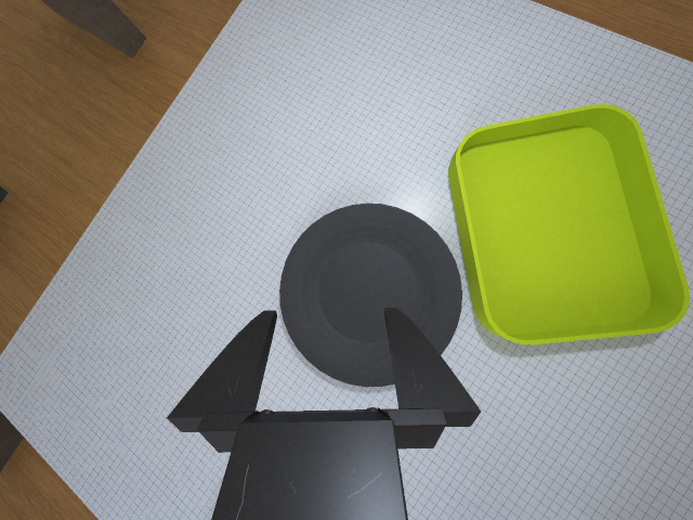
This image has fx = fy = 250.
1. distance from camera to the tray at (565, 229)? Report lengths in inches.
The tray at (565, 229) sits about 13.3 inches away.
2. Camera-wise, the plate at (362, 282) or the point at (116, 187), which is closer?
the plate at (362, 282)
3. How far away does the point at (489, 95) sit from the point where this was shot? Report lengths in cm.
37.4 centimetres.
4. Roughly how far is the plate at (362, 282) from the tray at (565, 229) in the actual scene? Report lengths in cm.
About 28.2 centimetres.
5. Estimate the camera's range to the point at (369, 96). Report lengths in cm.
It's 40.0 centimetres away.
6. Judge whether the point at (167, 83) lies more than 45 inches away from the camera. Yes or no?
yes
